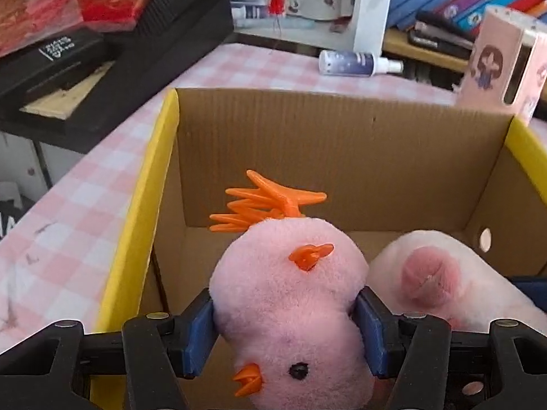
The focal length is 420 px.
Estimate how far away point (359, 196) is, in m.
0.311
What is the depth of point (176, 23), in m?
0.529
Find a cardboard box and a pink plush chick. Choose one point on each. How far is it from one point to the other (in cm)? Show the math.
Cardboard box: at (395, 169), depth ≈ 29.5 cm
Pink plush chick: at (286, 283), depth ≈ 12.0 cm
Difference in the image plane ≈ 8.8 cm
Depth difference = 29.5 - 12.0 = 17.5 cm
Straight-line distance = √(difference in the image plane² + depth difference²) = √(8.8² + 17.5²) = 19.6 cm
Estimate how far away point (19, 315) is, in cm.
23.6
